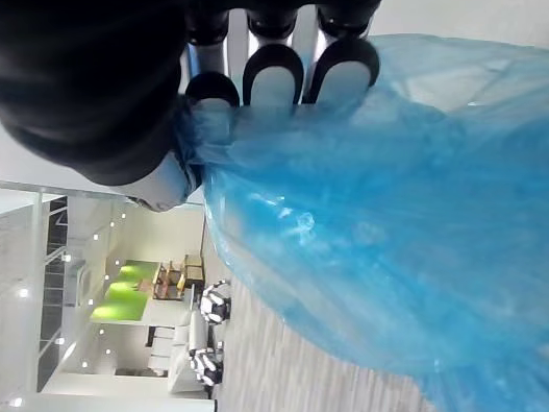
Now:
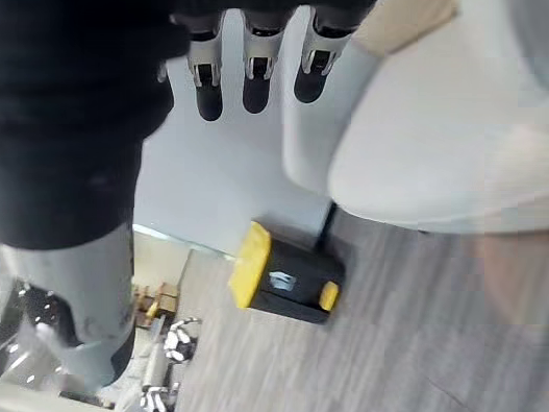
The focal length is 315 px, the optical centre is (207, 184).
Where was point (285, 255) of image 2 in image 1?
hidden
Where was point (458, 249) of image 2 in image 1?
hidden
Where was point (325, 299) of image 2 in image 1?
hidden
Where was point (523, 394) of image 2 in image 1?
out of view
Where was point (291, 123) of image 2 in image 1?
hidden
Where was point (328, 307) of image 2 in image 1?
hidden
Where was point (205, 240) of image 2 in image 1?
hidden
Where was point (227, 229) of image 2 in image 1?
hidden
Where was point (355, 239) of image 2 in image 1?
hidden
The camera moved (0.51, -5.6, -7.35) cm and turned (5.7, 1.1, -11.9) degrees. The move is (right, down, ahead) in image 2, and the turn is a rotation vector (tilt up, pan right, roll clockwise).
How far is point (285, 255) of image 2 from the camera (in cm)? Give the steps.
In image 1: hidden, so can't triangulate
Depth ~ 134.3 cm
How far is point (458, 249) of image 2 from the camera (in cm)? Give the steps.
In image 1: hidden, so can't triangulate
Depth ~ 88.9 cm
